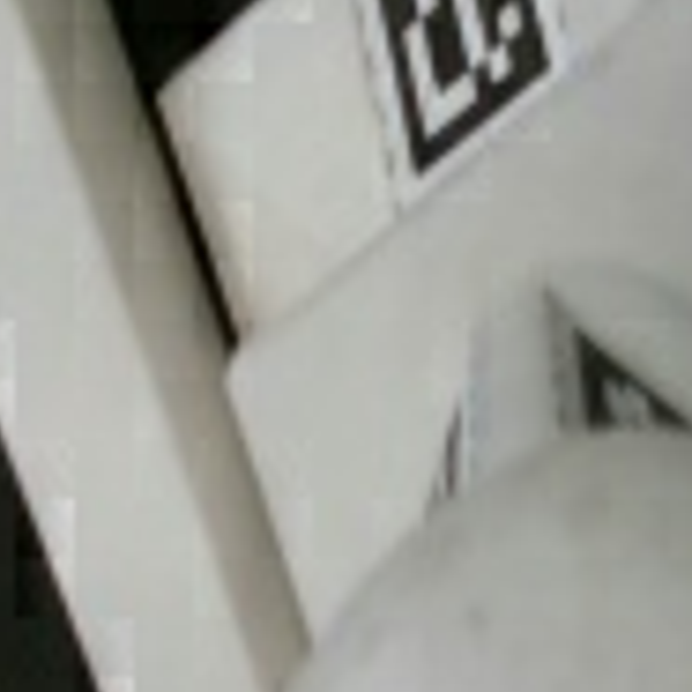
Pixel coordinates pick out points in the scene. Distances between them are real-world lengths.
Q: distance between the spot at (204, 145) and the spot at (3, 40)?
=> ~3.2 centimetres
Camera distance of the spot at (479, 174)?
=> ~12.2 centimetres
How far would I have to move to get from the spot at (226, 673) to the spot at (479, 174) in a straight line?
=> ~6.7 centimetres
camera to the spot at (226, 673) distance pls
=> ~16.9 centimetres
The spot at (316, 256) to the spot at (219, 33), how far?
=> ~2.6 centimetres
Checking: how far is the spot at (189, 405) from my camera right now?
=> ~17.1 centimetres
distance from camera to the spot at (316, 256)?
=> ~17.5 centimetres
